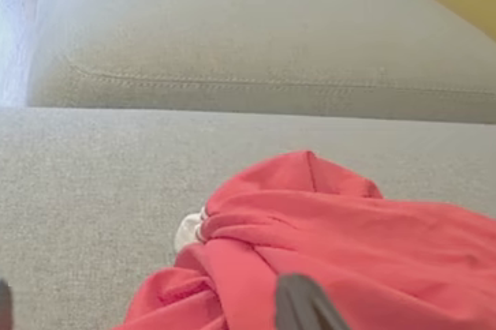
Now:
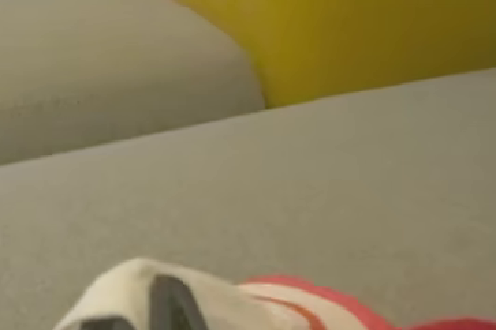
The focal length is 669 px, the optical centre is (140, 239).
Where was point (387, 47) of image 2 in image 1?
out of view
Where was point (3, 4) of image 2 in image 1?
[330, 8]
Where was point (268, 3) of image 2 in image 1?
out of view
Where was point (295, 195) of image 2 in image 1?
out of view
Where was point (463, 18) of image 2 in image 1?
out of view
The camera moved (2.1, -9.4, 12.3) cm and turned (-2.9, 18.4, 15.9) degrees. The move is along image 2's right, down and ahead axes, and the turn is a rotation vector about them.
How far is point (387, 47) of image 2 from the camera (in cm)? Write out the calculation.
Match in image 1: out of view, so can't triangulate
Estimated depth ≈ 67.3 cm
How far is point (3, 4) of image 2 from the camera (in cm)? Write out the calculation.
Match in image 1: (330, 8)
Lens distortion: small
With the camera's turn undone = (330, 8) rotated by (2.9, -18.4, -15.9) degrees = (40, -38)
Shift in y = -38 − 4 = -42 px
Pixels from centre = -38 − 239 = -277 px
Depth = (focal length × move down − pixels from centre × move ahead) / shift = (669 × (-9.4) − (-277) × 12.3) / (-42) = (-6288.6 − (-3407.1)) / (-42) = -2881.5 / (-42) = 68.6 cm
